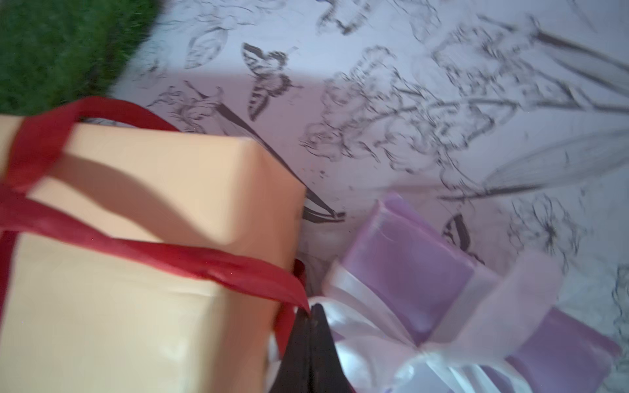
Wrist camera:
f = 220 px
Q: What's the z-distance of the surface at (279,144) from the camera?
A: about 0.242 m
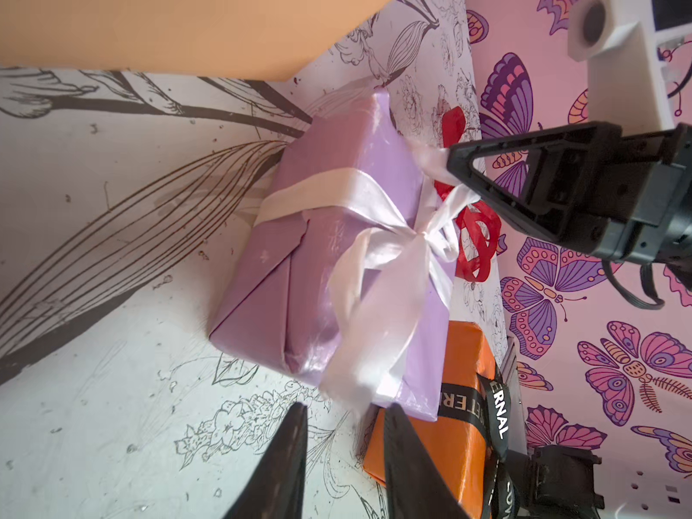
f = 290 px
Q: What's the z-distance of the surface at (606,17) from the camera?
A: about 0.155 m
